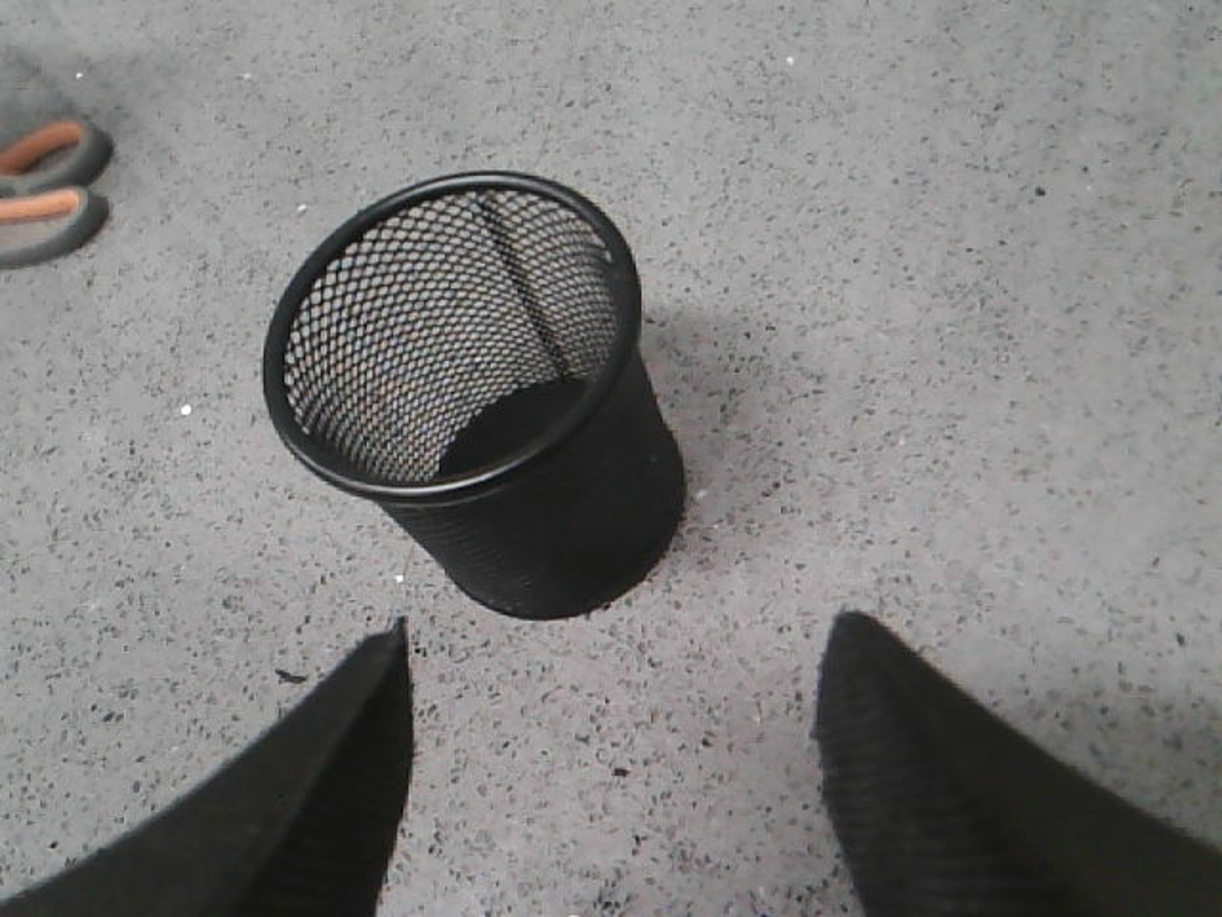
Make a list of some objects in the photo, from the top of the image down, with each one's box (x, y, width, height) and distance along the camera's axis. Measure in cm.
1. orange and gray scissors: [0, 120, 113, 147], 39.9 cm
2. black mesh pen holder: [263, 174, 421, 445], 28.3 cm

